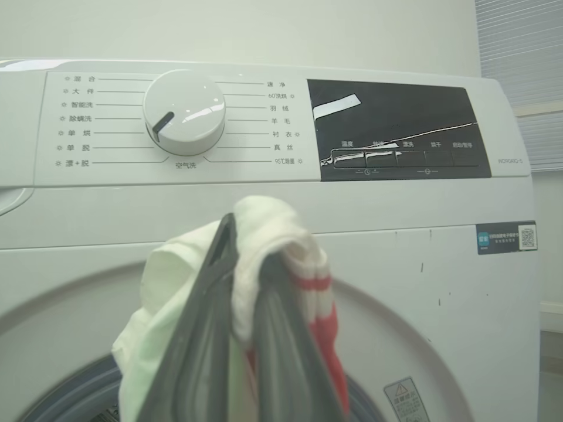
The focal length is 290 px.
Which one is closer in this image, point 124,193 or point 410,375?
point 124,193

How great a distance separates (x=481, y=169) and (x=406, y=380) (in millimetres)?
188

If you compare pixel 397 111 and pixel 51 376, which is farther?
pixel 397 111

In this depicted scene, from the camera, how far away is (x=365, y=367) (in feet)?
0.796

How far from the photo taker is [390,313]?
23.1 cm

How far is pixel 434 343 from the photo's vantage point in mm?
238

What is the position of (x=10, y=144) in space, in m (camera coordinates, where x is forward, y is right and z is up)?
(0.160, -0.173, 0.042)

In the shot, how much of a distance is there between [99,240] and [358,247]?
0.179 metres

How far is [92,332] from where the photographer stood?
0.613 feet

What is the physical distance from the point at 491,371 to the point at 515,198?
0.147 meters

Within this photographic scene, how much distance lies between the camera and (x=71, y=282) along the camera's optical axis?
0.564 ft

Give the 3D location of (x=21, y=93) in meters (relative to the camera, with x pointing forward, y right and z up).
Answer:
(0.165, -0.171, 0.078)

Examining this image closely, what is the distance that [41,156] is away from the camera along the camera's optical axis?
16.4 centimetres

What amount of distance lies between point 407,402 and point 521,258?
0.512ft

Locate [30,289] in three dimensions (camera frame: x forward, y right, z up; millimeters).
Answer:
(163, -159, -50)

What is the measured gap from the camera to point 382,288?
0.226m

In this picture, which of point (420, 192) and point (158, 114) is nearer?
point (158, 114)

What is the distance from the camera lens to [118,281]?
0.621ft

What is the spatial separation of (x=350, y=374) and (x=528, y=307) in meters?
0.166

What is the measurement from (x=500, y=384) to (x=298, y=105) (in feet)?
0.944

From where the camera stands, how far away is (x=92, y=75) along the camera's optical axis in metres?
0.181
